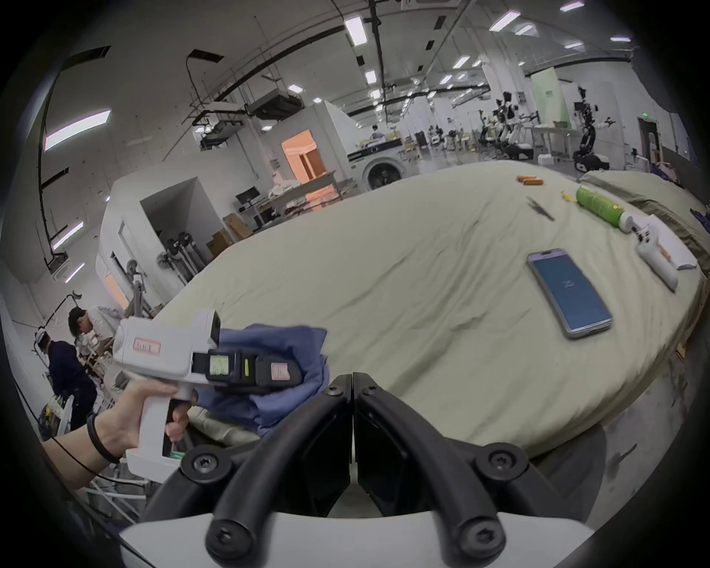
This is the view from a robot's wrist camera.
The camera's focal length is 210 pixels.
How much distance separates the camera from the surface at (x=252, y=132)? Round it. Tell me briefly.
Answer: The depth of the surface at (x=252, y=132) is 510 centimeters.
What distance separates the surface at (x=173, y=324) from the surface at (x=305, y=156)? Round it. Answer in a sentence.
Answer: A straight line from the surface at (x=173, y=324) to the surface at (x=305, y=156) would be 735 centimeters long.
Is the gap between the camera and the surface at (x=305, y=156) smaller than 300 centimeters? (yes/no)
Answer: No.
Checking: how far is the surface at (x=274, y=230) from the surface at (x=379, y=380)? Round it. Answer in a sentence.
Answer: The surface at (x=274, y=230) and the surface at (x=379, y=380) are 113 centimeters apart.
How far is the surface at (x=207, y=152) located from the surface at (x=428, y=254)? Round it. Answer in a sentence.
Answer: The distance from the surface at (x=207, y=152) to the surface at (x=428, y=254) is 717 centimeters.
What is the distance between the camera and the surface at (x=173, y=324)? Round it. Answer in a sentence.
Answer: Measured from the camera, the surface at (x=173, y=324) is 59 centimeters away.
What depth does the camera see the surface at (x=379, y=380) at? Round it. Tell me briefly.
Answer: The surface at (x=379, y=380) is at a depth of 21 centimeters.
